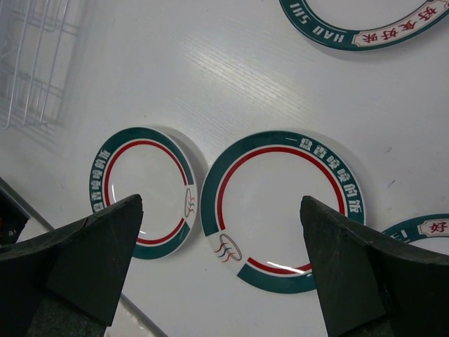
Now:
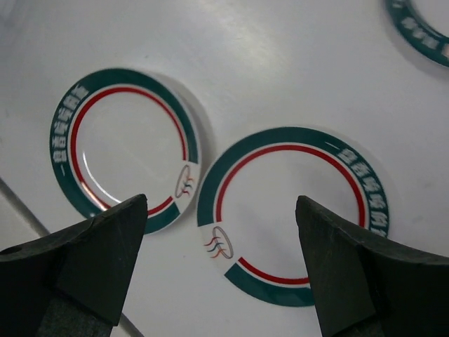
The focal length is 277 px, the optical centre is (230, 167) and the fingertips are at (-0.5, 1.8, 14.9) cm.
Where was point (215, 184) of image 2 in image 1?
[211, 197]
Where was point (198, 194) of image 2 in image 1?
[199, 208]
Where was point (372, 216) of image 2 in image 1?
[350, 205]
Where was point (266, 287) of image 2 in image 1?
[277, 280]
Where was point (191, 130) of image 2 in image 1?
[184, 160]
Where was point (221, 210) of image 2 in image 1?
[223, 218]
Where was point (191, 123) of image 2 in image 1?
[182, 154]
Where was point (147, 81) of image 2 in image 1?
[146, 132]
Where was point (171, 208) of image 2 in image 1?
[184, 227]
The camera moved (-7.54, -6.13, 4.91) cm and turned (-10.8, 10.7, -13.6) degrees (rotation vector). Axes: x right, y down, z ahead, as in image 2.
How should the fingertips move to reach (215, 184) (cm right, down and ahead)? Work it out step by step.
Match in image 1: (211, 197)
Lens distortion: small
Corrected for the turn = (211, 197) rotated by (10.8, -10.7, 13.6) degrees = (158, 133)
Shift in x = 158 - 215 = -57 px
Pixels from centre = 158 - 230 = -72 px
Depth = (focal length * move right - pixels from centre * move ahead) / shift = (277 * (-7.54) - (-72) * 4.91) / (-57) = (-2088.58 - (-353.52)) / (-57) = -1735.06 / (-57) = 30.4 cm
Right of the camera = (x - centre x) * depth / focal length = (215 - 230) * 30.4 / 277 = -1.6 cm
Down from the camera = (y - centre y) * depth / focal length = (184 - 167) * 30.4 / 277 = 1.9 cm
Offset = (right, down, depth) - fingertips = (-1.6, 1.9, 30.4) - (-0.5, 1.8, 14.9) = (-1.1, 0.1, 15.5) cm
If I closed now, would that point be between the fingertips? no
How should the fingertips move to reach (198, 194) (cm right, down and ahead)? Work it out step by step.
Match in image 1: (199, 208)
Lens distortion: small
Corrected for the turn = (199, 208) rotated by (10.8, -10.7, 13.6) degrees = (143, 141)
Shift in x = 143 - 198 = -55 px
Pixels from centre = 143 - 230 = -87 px
Depth = (focal length * move right - pixels from centre * move ahead) / shift = (277 * (-7.54) - (-87) * 4.91) / (-55) = (-2088.58 - (-427.17)) / (-55) = -1661.41 / (-55) = 30.2 cm
Right of the camera = (x - centre x) * depth / focal length = (198 - 230) * 30.2 / 277 = -3.5 cm
Down from the camera = (y - centre y) * depth / focal length = (194 - 167) * 30.2 / 277 = 2.9 cm
Offset = (right, down, depth) - fingertips = (-3.5, 2.9, 30.2) - (-0.5, 1.8, 14.9) = (-3.0, 1.1, 15.3) cm
If I closed now, would that point be between the fingertips? no
